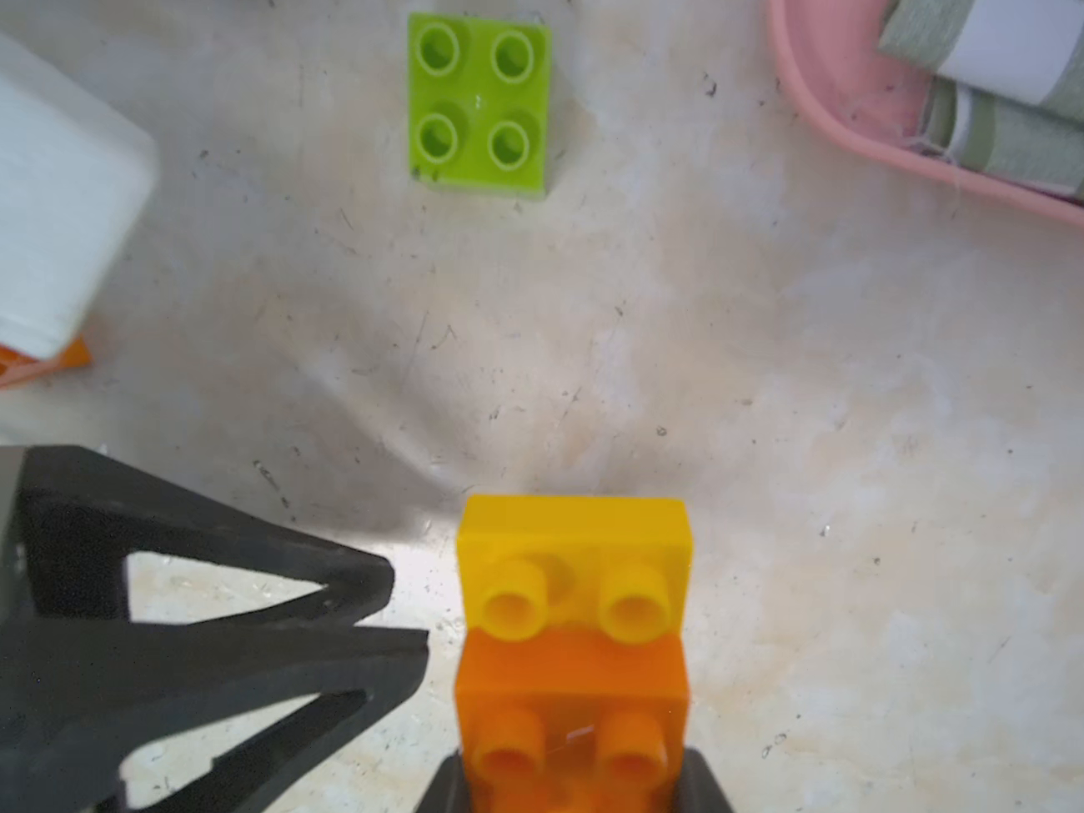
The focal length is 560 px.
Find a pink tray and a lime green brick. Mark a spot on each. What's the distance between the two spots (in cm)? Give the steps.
Pink tray: at (856, 92), depth ≈ 13.6 cm
Lime green brick: at (479, 64), depth ≈ 12.6 cm
Gap in the image plane ≈ 9.0 cm
Depth gap = 13.6 − 12.6 = 1.0 cm
Straight-line distance = √(gap in the image plane² + depth gap²) = √(9.0² + 1.0²) = 9.1 cm
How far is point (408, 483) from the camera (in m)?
0.174
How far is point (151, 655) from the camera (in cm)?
8.8
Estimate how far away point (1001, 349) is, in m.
0.161
